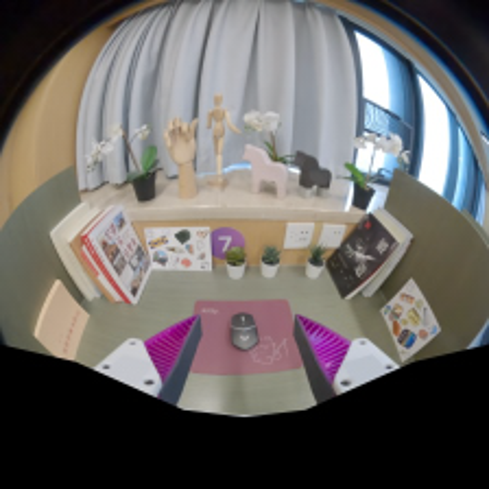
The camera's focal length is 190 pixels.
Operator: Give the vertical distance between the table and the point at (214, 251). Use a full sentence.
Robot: Relative to the table, the height of the point at (214, 251) is 62 millimeters.
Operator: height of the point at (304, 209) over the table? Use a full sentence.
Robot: Measured up from the table, the point at (304, 209) is at 211 millimeters.
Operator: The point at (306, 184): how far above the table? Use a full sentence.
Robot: Relative to the table, the height of the point at (306, 184) is 261 millimeters.
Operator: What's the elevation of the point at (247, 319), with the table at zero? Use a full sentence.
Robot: Measured up from the table, the point at (247, 319) is at 38 millimeters.
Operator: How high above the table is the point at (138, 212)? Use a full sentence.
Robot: The point at (138, 212) is 204 millimeters above the table.
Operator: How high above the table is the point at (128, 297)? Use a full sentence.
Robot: Measured up from the table, the point at (128, 297) is at 35 millimeters.
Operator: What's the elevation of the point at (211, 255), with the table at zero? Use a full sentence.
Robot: The point at (211, 255) is 58 millimeters above the table.
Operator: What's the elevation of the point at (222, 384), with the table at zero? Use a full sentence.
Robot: Measured up from the table, the point at (222, 384) is at 0 millimeters.
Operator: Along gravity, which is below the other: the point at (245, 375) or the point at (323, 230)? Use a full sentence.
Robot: Of the point at (245, 375) and the point at (323, 230), the point at (245, 375) is lower.
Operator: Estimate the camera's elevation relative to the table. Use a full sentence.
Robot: The camera is 436 millimeters above the table.
